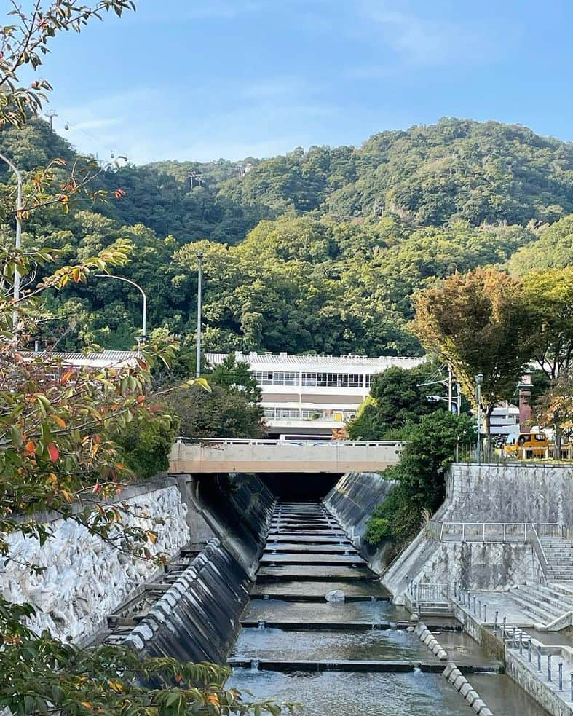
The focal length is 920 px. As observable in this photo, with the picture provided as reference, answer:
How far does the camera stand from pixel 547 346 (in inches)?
1896

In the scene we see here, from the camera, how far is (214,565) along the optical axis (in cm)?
3655

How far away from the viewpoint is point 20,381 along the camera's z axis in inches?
290

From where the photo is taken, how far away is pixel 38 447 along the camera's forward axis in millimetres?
5470

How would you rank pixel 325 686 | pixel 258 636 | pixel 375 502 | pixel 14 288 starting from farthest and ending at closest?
pixel 375 502 > pixel 258 636 > pixel 325 686 > pixel 14 288

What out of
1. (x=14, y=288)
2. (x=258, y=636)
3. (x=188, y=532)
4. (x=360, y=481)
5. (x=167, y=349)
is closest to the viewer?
(x=167, y=349)

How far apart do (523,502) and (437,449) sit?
14.1 feet

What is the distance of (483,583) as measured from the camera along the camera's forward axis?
36654 millimetres

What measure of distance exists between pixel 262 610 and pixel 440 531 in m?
7.89

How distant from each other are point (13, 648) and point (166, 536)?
33398mm

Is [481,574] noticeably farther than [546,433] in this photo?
No

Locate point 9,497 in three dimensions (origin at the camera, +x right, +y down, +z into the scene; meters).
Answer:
(-2.32, 1.17, 7.79)

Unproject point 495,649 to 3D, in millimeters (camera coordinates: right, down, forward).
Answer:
(6518, 9085, 28447)

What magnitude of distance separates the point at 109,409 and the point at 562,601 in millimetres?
29211

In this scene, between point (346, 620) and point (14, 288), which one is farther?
point (346, 620)

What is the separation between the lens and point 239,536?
160 feet

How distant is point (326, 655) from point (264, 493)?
47.6 metres

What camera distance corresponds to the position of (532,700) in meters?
23.9

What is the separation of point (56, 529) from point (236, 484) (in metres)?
38.4

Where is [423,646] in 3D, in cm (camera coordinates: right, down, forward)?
(455, 957, 3036)

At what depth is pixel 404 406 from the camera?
211 ft

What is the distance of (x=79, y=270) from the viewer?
21.0ft
